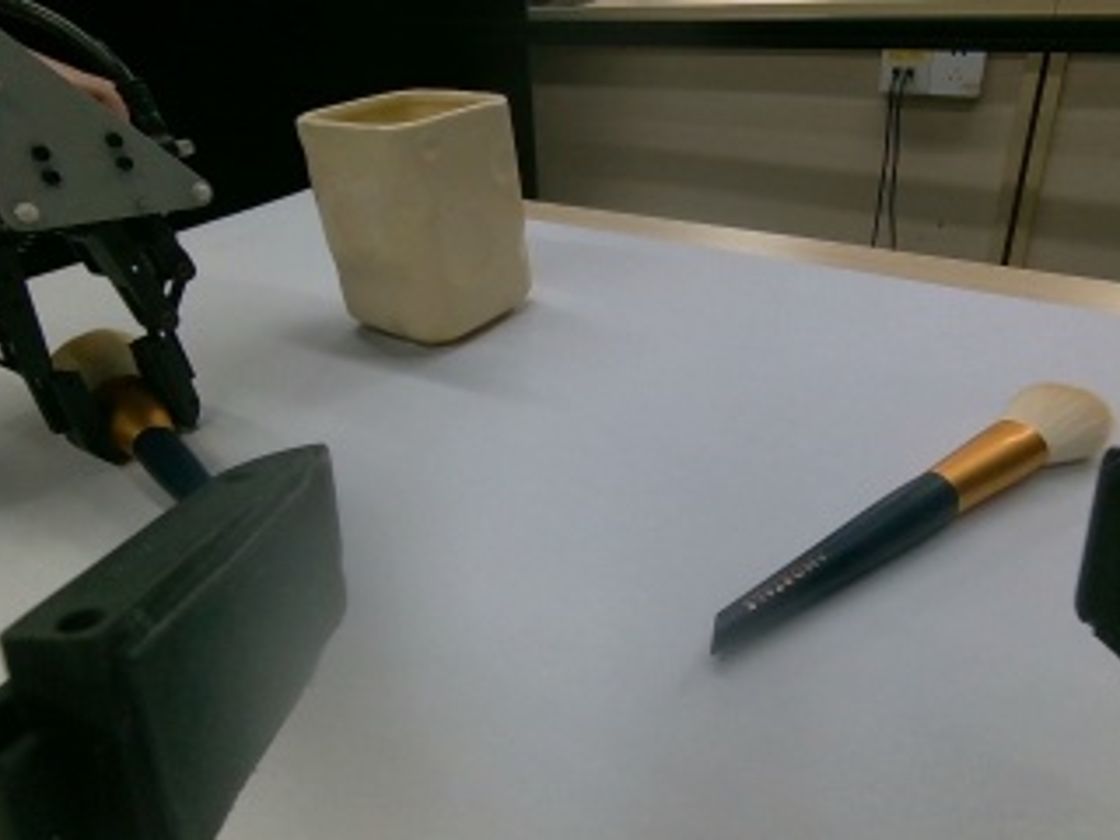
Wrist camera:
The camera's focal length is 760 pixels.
Q: Coming at the makeup brush at column 96, row 355 from the side opposite the cup at column 411, row 148: is that the right or left in the camera image?
[1] left
[2] right
A: 1
Q: If the photo is rotated 180 degrees, on which side of the makeup brush at column 96, row 355 does the cup at column 411, row 148 appear, right or left?
[1] right
[2] left
A: 2
Q: Scanning upward from the bottom edge of the image, which of the cup at column 411, row 148 or the makeup brush at column 96, row 355 do you hit last?
[1] the cup
[2] the makeup brush
A: 1
